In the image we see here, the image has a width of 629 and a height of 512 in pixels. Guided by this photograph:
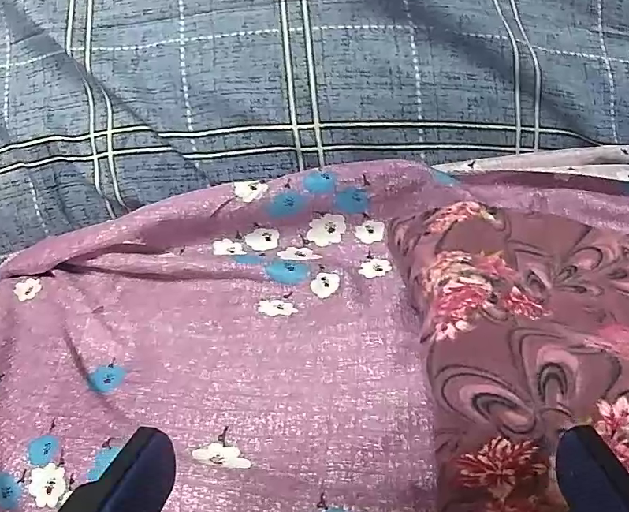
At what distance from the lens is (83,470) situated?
17.5cm

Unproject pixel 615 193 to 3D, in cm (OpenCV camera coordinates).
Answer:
(20.4, -4.7, 28.5)

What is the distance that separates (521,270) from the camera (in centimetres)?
20.4

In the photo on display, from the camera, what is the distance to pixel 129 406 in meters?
0.217

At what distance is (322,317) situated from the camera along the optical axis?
0.841 feet

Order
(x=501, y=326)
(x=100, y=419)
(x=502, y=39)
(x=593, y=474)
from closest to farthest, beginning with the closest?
1. (x=593, y=474)
2. (x=501, y=326)
3. (x=100, y=419)
4. (x=502, y=39)

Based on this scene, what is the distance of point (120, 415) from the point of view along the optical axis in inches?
8.23

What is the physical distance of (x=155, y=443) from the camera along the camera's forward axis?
0.337ft

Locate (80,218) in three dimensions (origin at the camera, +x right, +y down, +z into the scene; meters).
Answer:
(-0.171, -0.029, 0.324)

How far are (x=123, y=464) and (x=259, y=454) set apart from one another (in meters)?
0.103

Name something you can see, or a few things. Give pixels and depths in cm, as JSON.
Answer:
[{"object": "purple flowered sheet", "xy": [231, 378], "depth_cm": 22.8}, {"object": "small mauve garment", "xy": [586, 347], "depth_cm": 15.7}, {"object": "bulky blue plaid quilt", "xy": [310, 16], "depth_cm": 29.9}]

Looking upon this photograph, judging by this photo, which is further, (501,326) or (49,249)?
(49,249)

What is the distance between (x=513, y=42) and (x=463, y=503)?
28.3cm

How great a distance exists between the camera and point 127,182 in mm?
316

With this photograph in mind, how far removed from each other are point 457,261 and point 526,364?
6.5cm

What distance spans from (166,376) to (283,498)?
0.097m

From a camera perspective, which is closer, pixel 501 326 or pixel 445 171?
pixel 501 326

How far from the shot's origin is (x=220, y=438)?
196 millimetres
